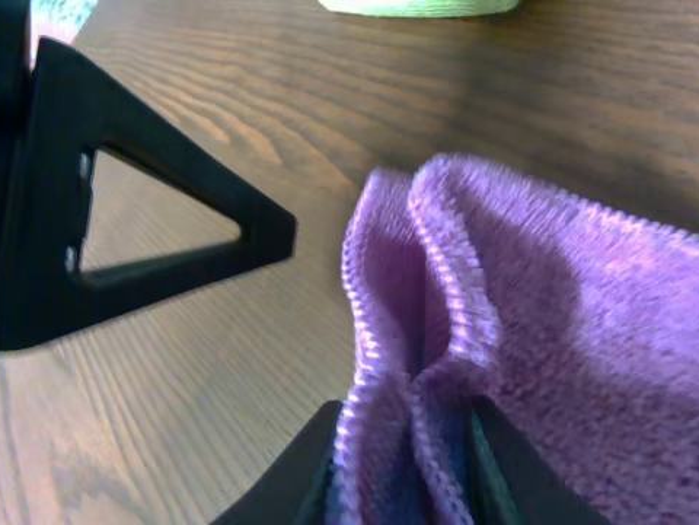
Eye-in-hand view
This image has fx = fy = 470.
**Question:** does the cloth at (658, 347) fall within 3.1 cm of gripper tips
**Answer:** No

